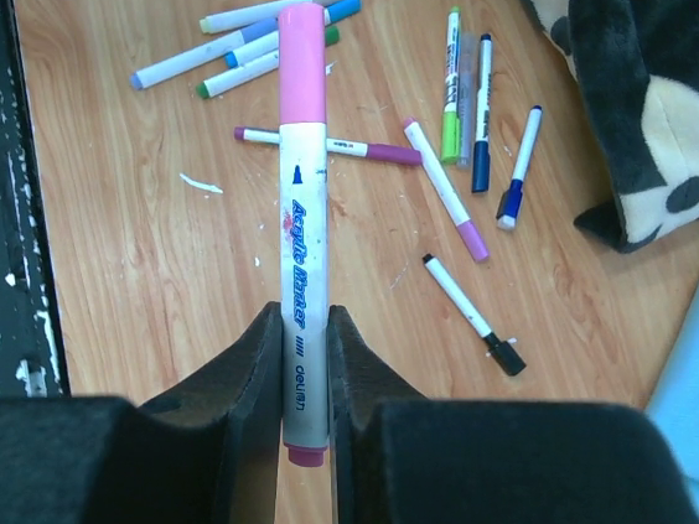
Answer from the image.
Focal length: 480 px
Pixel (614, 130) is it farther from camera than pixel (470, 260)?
no
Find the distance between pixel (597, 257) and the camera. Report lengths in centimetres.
38.3 centimeters
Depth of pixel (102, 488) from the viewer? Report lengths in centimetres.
3.2 centimeters
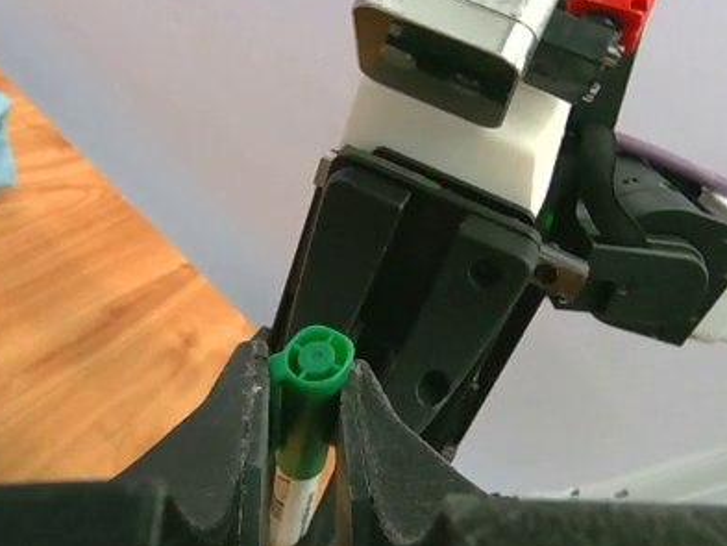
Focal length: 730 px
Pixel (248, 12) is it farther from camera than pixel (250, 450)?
yes
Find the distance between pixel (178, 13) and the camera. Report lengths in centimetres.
68.9 centimeters
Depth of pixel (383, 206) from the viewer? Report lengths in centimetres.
18.5 centimeters
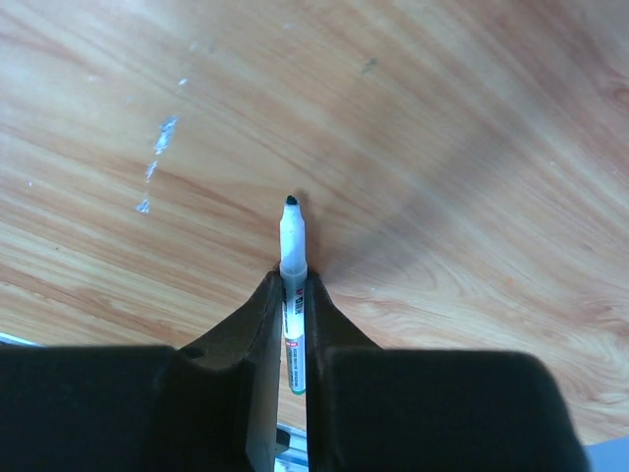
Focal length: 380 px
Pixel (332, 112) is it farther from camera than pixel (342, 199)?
no
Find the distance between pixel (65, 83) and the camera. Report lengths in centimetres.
10.2 centimeters
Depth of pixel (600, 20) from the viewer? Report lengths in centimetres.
8.0 centimeters
